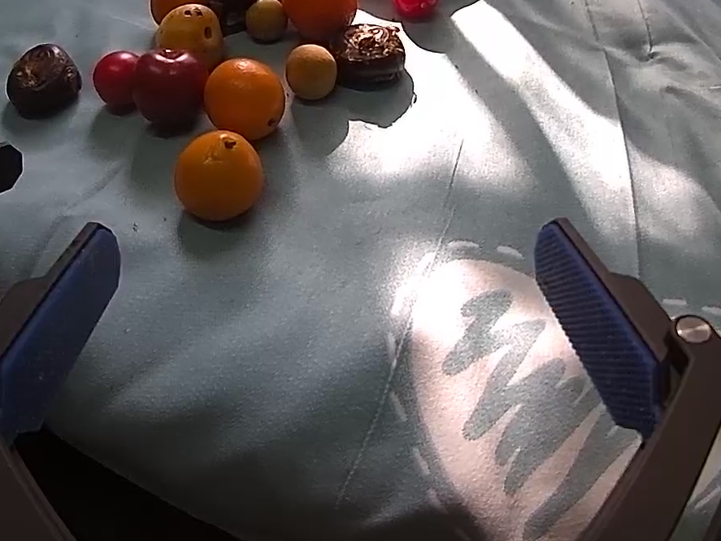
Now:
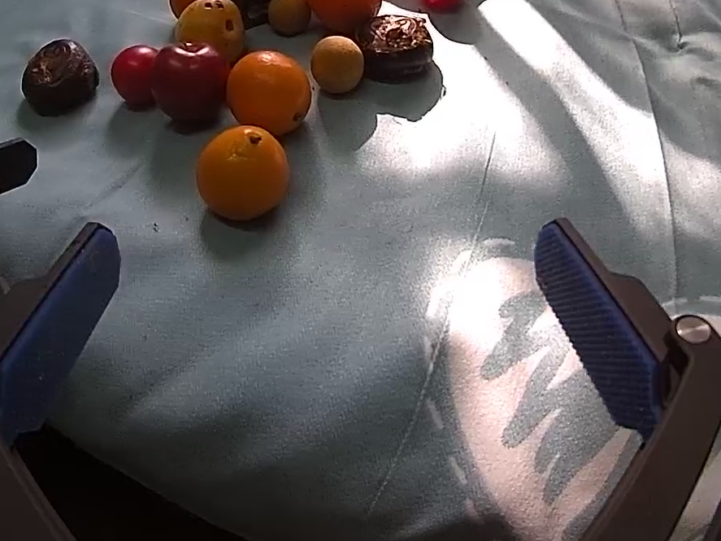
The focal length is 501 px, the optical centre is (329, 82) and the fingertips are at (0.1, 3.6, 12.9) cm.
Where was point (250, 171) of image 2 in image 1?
[225, 174]
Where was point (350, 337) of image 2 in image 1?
[320, 332]
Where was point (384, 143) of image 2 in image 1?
[355, 148]
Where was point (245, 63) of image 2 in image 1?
[223, 70]
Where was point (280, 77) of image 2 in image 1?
[255, 84]
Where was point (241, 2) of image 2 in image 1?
[219, 10]
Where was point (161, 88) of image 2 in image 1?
[141, 93]
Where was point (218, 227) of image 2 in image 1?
[194, 227]
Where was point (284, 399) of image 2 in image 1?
[256, 390]
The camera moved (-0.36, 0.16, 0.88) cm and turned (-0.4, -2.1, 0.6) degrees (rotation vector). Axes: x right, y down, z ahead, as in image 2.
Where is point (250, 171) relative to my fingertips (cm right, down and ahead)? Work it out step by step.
Same point in image 1: (225, 174)
Lens distortion: small
With the camera's turn undone = (225, 174) rotated by (0.4, 2.1, -0.6) degrees = (245, 171)
Disparity in x = 245 − 250 = -5 px, too small to triangulate
Estimated depth ≈ 17.7 cm
Right of the camera = (x − centre x) × depth ÷ focal length = (250 − 329) × 17.7 ÷ 501 = -2.8 cm
Down from the camera = (y − centre y) × depth ÷ focal length = (171 − 82) × 17.7 ÷ 501 = 3.1 cm
Offset = (right, down, depth) − fingertips = (-2.8, 3.1, 17.7) − (0.1, 3.6, 12.9) = (-2.9, -0.5, 4.8) cm
Would the fingertips close on that exact spot? no
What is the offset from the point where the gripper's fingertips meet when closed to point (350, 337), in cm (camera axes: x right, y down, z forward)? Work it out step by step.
Same point in image 1: (320, 332)
Lens distortion: too large to triangulate
Estimated depth ≈ 14.2 cm
Right of the camera ≈ 0.7 cm
Down from the camera ≈ 7.9 cm
Offset = (right, down, depth) − fingertips = (0.7, 7.9, 14.2) − (0.1, 3.6, 12.9) = (0.6, 4.3, 1.3) cm
Would the fingertips close on that exact spot? no
